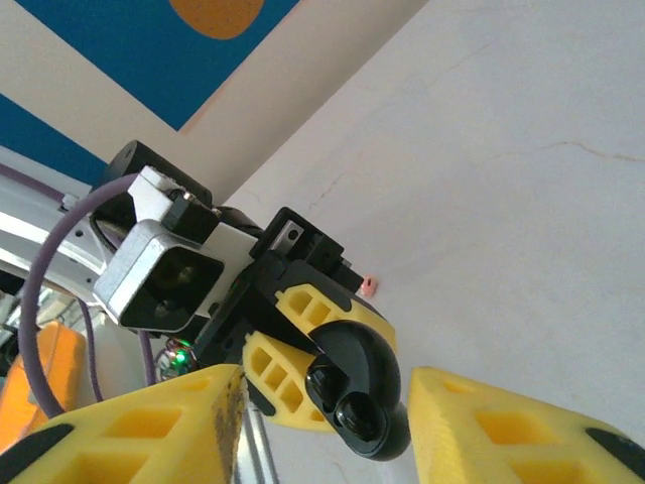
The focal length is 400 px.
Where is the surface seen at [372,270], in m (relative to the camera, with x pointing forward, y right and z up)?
(0.430, 0.056, -0.031)

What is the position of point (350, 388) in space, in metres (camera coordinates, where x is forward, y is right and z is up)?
(0.144, 0.011, -0.054)

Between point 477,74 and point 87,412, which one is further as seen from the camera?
point 477,74

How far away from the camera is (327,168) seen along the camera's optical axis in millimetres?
582

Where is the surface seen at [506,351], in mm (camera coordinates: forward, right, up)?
(304, 144, -85)

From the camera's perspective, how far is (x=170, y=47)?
616 mm

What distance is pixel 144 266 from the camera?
155 mm

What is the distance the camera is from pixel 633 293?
0.896 ft

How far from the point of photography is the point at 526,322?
30.6cm

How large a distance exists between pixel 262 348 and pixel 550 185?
0.304 m

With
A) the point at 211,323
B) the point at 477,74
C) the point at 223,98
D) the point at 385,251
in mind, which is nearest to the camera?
the point at 211,323

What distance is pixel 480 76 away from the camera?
18.94 inches

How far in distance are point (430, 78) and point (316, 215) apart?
0.802 feet

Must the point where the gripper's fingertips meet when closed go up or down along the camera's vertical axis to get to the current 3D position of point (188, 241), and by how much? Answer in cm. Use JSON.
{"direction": "up", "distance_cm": 3.4}

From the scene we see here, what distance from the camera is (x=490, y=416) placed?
70 mm

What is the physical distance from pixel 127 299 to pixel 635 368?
0.985ft

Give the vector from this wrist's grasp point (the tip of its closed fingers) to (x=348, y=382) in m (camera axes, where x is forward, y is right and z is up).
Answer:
(0.055, 0.009, -0.019)

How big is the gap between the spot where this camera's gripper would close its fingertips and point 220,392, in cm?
2.8

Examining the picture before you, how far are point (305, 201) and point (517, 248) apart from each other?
30.7 centimetres

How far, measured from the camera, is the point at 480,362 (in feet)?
1.025

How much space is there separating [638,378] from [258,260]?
0.250 meters

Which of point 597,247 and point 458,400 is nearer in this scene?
point 458,400

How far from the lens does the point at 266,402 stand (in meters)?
0.177

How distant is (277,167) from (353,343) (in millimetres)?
566

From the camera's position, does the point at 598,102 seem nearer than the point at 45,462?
No

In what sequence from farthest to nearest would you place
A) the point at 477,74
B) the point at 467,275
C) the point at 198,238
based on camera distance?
the point at 477,74 → the point at 467,275 → the point at 198,238

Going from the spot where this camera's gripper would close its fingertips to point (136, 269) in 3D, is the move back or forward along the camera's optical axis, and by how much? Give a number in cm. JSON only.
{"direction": "forward", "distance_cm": 6.3}
